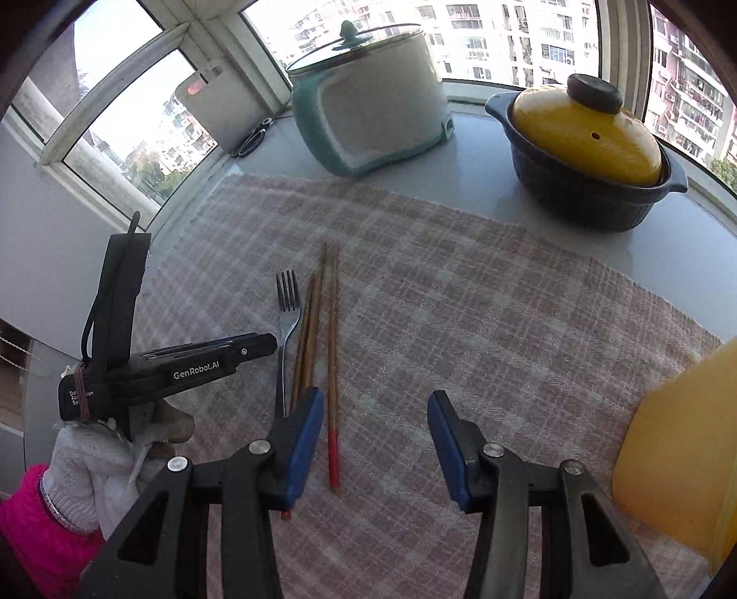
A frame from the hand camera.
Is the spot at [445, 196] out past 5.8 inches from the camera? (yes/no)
yes
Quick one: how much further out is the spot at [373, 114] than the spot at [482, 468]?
6 inches.
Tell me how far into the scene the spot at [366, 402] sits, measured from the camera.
Its depth is about 8 inches.
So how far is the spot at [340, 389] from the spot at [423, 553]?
My estimate is 6 inches.
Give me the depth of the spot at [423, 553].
The depth is 6 inches.
